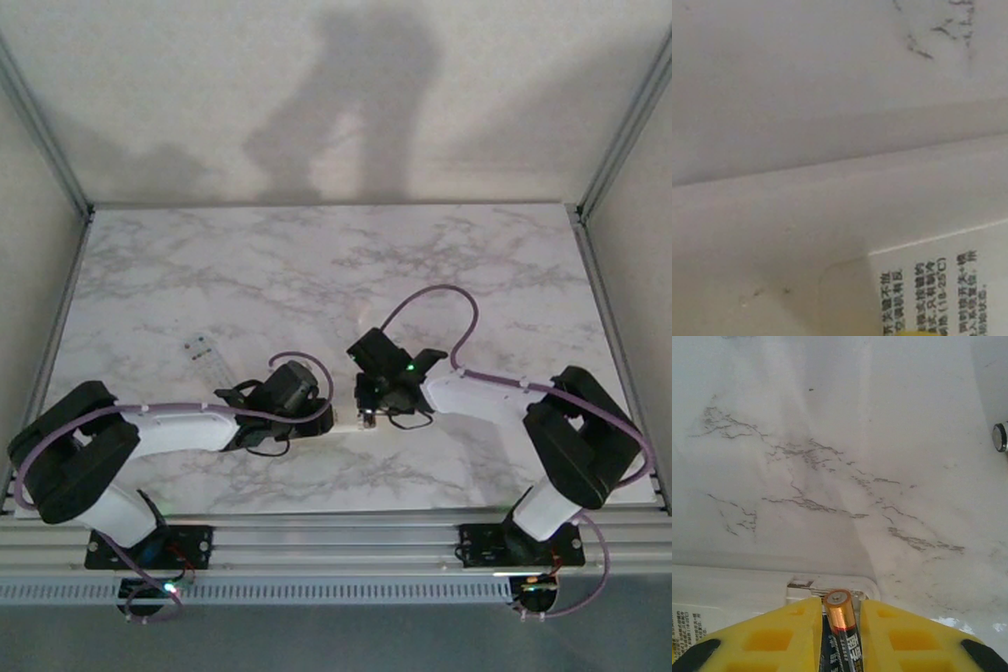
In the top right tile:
(1) For my depth test, please say which of the remote control near (x=767, y=313) and the spot at pixel (x=988, y=325) is the farther object.
[a] the spot at pixel (x=988, y=325)
[b] the remote control near (x=767, y=313)
Solution: a
(2) Tell me if the spot at pixel (x=929, y=257) is nearer to the camera than 40 mm.
[a] No
[b] Yes
Solution: a
(3) I need to know if the spot at pixel (x=822, y=196) is closer than 40 mm to the camera.
[a] No
[b] Yes
Solution: a
(4) How far are the spot at pixel (x=719, y=92) and the remote control near (x=767, y=313) from each other?
[a] 34 mm
[b] 75 mm
Solution: a
(5) Check: the spot at pixel (x=752, y=123) nearer than 60 mm to camera?
[a] No
[b] Yes
Solution: a
(6) What is the distance between the camera and the spot at pixel (x=717, y=255)?
[a] 49 mm
[b] 80 mm
[c] 30 mm
Solution: b
(7) Tell me the distance between the spot at pixel (x=929, y=257) and the spot at pixel (x=680, y=75).
[a] 22 mm
[b] 47 mm
[c] 11 mm
[d] 5 mm
Solution: b
